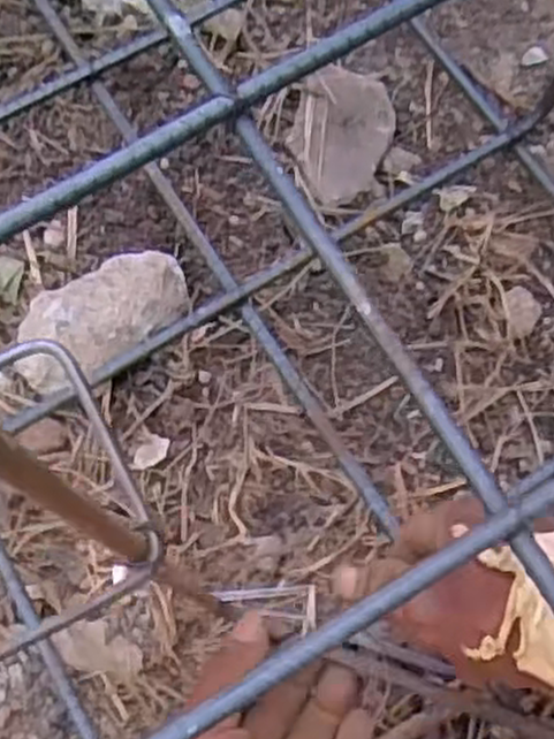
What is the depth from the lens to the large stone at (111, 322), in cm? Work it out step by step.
Edges: (13, 366), (183, 273)
True size parallel to the image plane ≈ 11.3 cm
Size in the image = √((183 - 13)² + (366 - 273)²) = 194 px
Focal length ≈ 920 px
Depth = focal length · true size / size in the image = 920 · 11.3 / 194 = 53.6 cm
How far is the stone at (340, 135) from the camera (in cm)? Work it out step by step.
Edges: (337, 65), (337, 206)
True size parallel to the image plane ≈ 9.0 cm
Size in the image = 206 - 65 = 141 px
Depth = focal length · true size / size in the image = 920 · 9.0 / 141 = 58.7 cm
